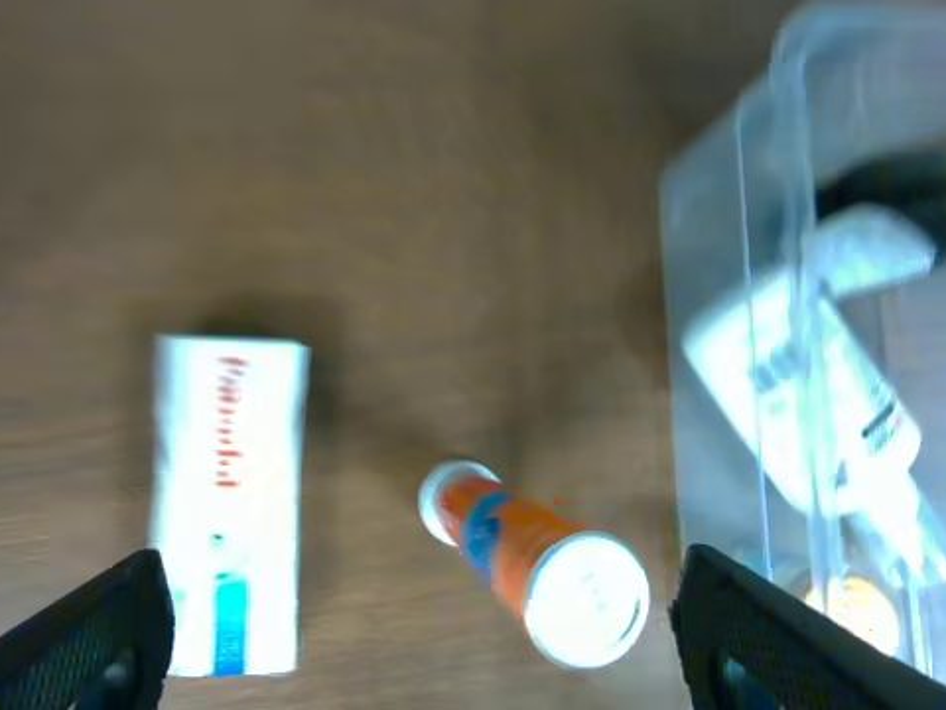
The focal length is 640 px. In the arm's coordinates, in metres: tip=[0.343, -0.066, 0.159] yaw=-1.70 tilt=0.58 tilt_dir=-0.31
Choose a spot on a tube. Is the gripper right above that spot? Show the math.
Tube: at (537, 563)
Spot straight below the gripper: (377, 484)
Error right in the picture ≈ 0.029 m
Error up in the picture ≈ -0.005 m
Picture right, in the arm's axes = (cos(yaw), sin(yaw)) = (cos(-1.70), sin(-1.70)) = (-0.129, -0.992)
Picture up, in the arm's axes = (-sin(yaw), cos(yaw)) = (0.992, -0.129)
Move = error right × picture right + error up × picture up = 0.029 × (-0.129, -0.992) + (-0.005) × (0.992, -0.129) = (-0.009, -0.028) m
Target = tip + move = (0.343, -0.066) + (-0.009, -0.028) = (0.334, -0.094) m
Distance to move = √((-0.009)² + (-0.028)²) = 0.029 m
Lined up (within 0.02 m)? 0.029 ≥ 0.02, so no
